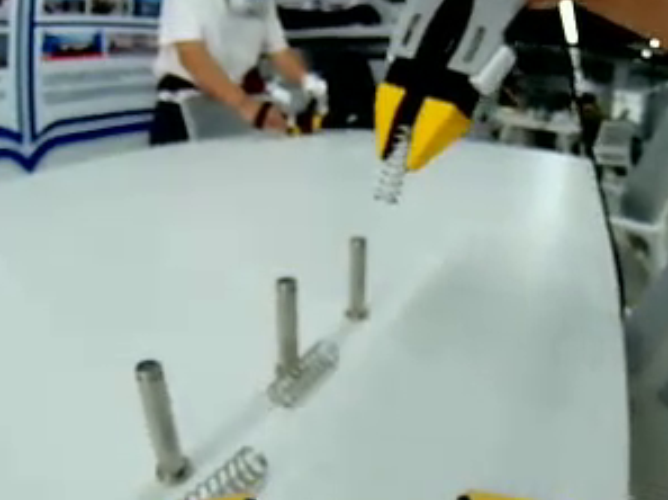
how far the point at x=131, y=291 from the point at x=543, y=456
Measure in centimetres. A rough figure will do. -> 33
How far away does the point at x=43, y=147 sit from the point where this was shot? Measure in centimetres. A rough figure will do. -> 201
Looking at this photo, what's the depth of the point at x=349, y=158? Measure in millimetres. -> 1088
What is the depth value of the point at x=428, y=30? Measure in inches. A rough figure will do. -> 11
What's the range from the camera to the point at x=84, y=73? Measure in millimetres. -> 2096
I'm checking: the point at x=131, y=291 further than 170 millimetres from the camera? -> yep
